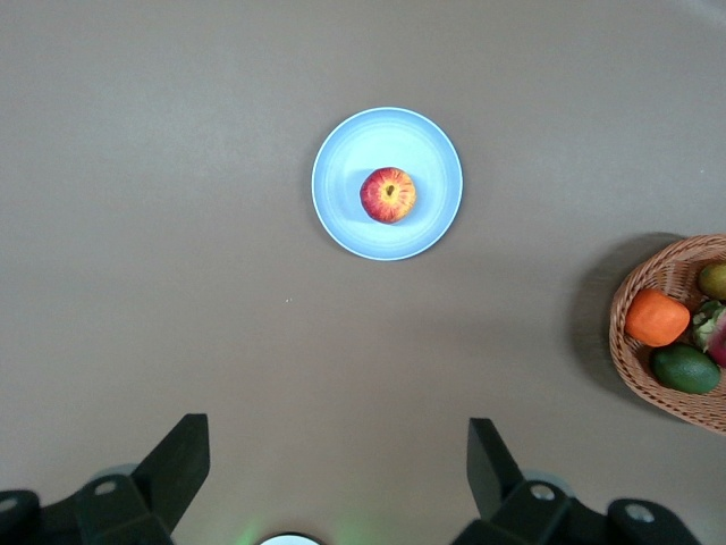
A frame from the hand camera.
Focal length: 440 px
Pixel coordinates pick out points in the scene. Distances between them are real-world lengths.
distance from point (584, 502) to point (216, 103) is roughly 32.0 inches
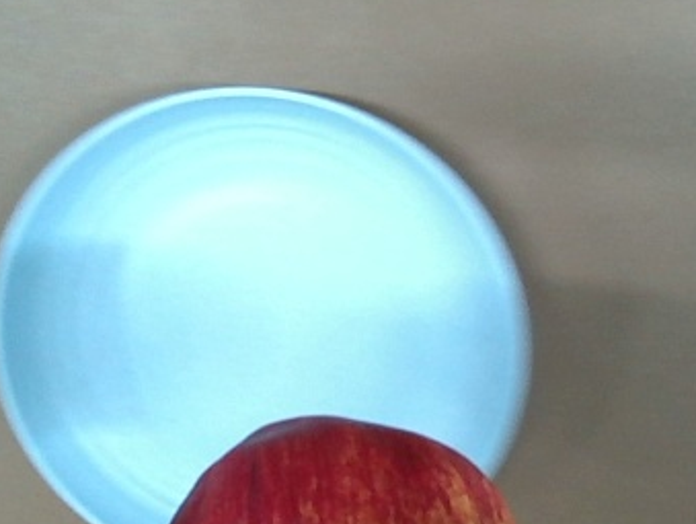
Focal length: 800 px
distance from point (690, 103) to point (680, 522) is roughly 7.0 inches
